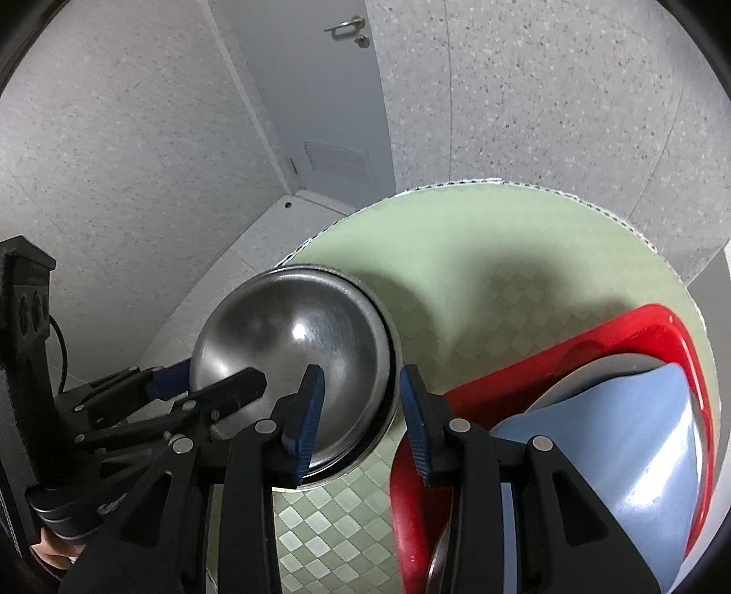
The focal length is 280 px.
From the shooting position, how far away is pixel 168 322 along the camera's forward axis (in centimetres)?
141.4

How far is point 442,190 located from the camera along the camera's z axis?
0.901ft

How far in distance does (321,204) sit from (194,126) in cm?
87.8

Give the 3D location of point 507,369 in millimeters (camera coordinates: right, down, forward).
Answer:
(64, 31, 110)

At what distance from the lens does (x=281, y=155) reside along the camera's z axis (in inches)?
58.57

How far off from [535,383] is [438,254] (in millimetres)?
158

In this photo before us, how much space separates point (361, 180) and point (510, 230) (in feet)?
3.870

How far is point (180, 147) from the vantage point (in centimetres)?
101.3

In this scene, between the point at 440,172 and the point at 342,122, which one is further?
the point at 342,122

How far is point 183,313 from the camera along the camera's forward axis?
1419mm

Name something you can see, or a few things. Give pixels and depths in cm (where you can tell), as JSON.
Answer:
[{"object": "blue plate", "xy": [607, 433]}, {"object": "red basket", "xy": [640, 333]}, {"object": "steel bowl", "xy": [292, 347]}, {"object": "door", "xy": [329, 92], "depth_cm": 89.1}, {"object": "green checked tablecloth", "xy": [480, 283], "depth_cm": 22.4}]

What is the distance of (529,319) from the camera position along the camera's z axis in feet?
0.665

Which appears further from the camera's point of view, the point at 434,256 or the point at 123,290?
the point at 123,290

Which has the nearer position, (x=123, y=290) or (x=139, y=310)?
(x=123, y=290)

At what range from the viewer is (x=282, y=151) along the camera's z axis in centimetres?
146.5

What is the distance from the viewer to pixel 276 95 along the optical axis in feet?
3.499

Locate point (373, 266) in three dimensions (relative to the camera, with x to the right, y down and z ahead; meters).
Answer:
(0.010, -0.029, 0.247)

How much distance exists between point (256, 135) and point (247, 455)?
168.4cm
